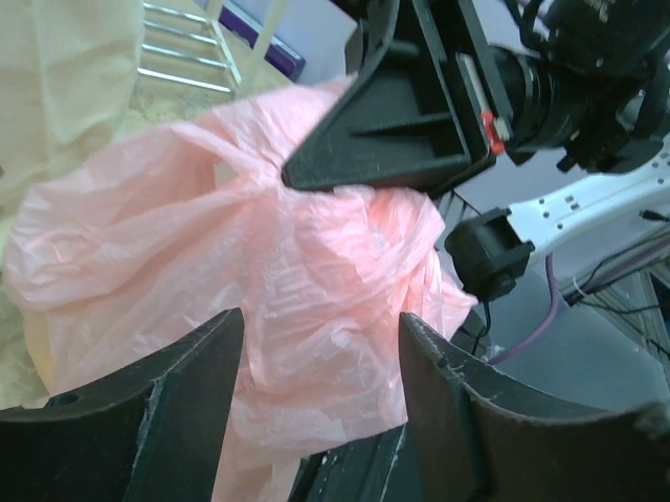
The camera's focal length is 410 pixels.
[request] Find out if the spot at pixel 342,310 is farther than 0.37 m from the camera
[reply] no
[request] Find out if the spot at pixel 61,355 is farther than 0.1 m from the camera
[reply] yes
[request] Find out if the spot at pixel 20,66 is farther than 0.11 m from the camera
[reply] yes
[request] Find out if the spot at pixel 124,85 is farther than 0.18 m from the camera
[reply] yes
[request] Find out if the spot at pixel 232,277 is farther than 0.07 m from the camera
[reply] yes
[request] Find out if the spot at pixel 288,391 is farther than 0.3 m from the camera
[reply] no
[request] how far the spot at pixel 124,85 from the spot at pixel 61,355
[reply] Roughly 0.201 m.
